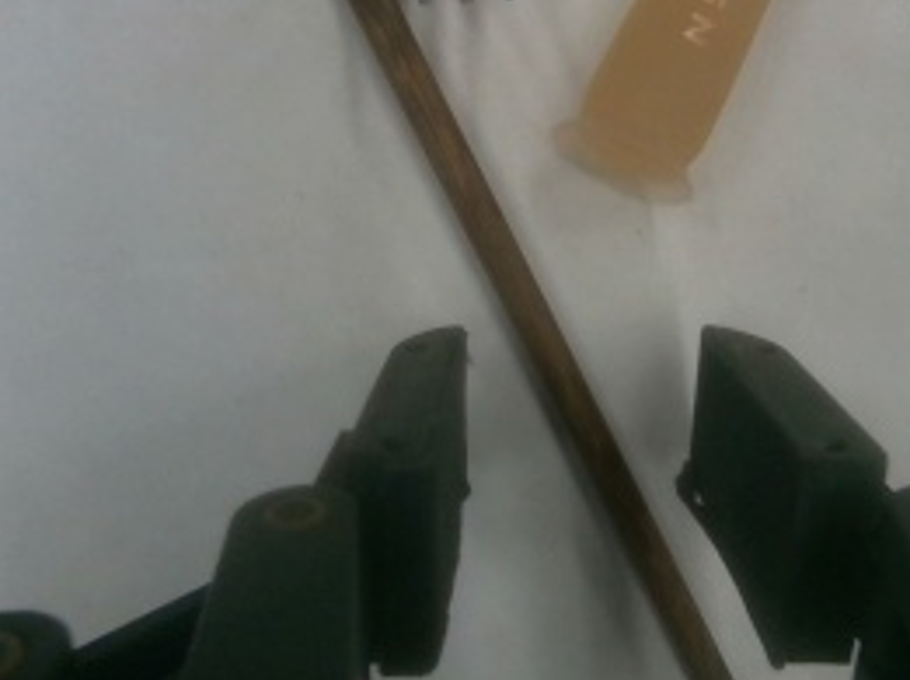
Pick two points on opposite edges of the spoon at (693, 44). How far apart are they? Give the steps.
True span ≈ 1.7 cm
Edges: (629, 14), (740, 66)
Span in pixels = sqrt((740 - 629)^2 + (66 - 14)^2) = 123 px
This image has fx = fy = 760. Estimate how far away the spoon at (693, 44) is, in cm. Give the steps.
Distance = focal length * true span / span in pixels = 760 * 1.7 / 123 = 10.5 cm
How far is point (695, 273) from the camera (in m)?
0.116
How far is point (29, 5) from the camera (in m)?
0.110
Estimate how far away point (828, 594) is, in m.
0.072
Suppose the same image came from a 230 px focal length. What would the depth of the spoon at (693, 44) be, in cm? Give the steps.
Distance = focal length * true span / span in pixels = 230 * 1.7 / 123 = 3.2 cm
